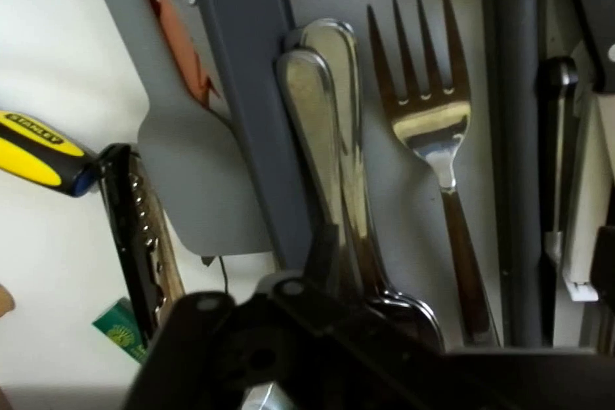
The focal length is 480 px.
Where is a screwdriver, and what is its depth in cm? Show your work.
Location: (12, 140)
Opposite edges: (6, 170), (29, 117)
Span in the image = √((29 - 6)² + (170 - 117)²) = 58 px
True span ≈ 2.9 cm
Depth = focal length · true span / span in the image = 480 · 2.9 / 58 = 24.0 cm
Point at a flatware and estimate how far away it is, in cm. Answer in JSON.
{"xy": [327, 37], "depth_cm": 21.0}
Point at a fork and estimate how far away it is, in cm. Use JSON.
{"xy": [426, 115], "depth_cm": 22.4}
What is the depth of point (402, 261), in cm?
26.6
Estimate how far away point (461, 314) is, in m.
0.278
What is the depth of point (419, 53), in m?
0.214
